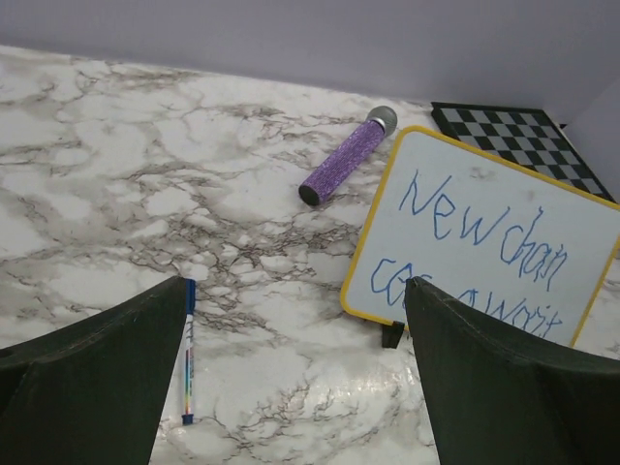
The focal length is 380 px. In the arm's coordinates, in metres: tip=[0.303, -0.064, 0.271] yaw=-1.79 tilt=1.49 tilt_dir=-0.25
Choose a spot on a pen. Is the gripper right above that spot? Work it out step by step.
Pen: at (188, 391)
Going straight down, the gripper lands at: (222, 409)
Error right in the image ≈ -0.033 m
Error up in the image ≈ 0.012 m
Image right, in the arm's axes = (cos(yaw), sin(yaw)) = (cos(-1.79), sin(-1.79)) = (-0.217, -0.976)
Image up, in the arm's axes = (-sin(yaw), cos(yaw)) = (0.976, -0.217)
Move = error right × image right + error up × image up = -0.033 × (-0.217, -0.976) + 0.012 × (0.976, -0.217) = (0.019, 0.030) m
Goal = tip + move = (0.303, -0.064) + (0.019, 0.030) = (0.322, -0.034) m
Distance to move = √(0.019² + 0.030²) = 0.036 m
Lined up (within 0.02 m)? 0.036 ≥ 0.02, so no
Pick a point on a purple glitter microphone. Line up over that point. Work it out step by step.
Purple glitter microphone: at (327, 176)
Going straight down, the gripper lands at: (222, 409)
Error right in the image ≈ 0.096 m
Error up in the image ≈ 0.283 m
Image right, in the arm's axes = (cos(yaw), sin(yaw)) = (cos(-1.79), sin(-1.79)) = (-0.217, -0.976)
Image up, in the arm's axes = (-sin(yaw), cos(yaw)) = (0.976, -0.217)
Move = error right × image right + error up × image up = 0.096 × (-0.217, -0.976) + 0.283 × (0.976, -0.217) = (0.255, -0.155) m
Goal = tip + move = (0.303, -0.064) + (0.255, -0.155) = (0.558, -0.219) m
Distance to move = √(0.255² + (-0.155)²) = 0.298 m
Lined up already (within 0.02 m)? 0.298 ≥ 0.02, so no
